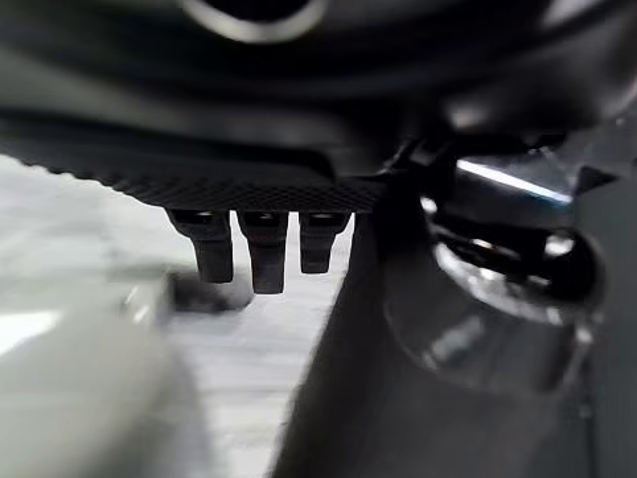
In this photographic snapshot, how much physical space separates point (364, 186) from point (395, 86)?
0.02 meters

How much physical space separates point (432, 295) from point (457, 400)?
1.7cm

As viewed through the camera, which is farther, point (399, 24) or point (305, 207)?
point (305, 207)

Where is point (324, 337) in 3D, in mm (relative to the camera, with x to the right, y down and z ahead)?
(1, 19, 76)

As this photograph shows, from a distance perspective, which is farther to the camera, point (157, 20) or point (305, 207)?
point (305, 207)

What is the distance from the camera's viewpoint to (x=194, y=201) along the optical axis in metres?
0.08

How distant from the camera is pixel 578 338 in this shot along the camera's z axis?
0.05m

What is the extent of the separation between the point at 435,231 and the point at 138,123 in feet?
0.15

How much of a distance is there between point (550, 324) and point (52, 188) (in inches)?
23.47

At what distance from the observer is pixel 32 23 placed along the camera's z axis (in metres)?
0.05

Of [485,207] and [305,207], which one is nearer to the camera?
[485,207]

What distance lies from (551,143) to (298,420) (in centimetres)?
6.9

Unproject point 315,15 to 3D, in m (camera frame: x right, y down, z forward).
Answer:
(0.000, -0.026, 0.048)

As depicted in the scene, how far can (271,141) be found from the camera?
0.200 ft

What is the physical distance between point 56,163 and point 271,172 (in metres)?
0.04

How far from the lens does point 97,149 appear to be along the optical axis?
0.06 m

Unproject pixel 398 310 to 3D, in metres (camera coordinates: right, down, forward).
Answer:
(0.012, 0.011, 0.060)

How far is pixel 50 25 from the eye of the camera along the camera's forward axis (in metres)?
0.05

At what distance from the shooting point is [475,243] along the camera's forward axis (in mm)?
62

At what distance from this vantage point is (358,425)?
6.7 centimetres

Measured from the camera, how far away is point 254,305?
0.57m
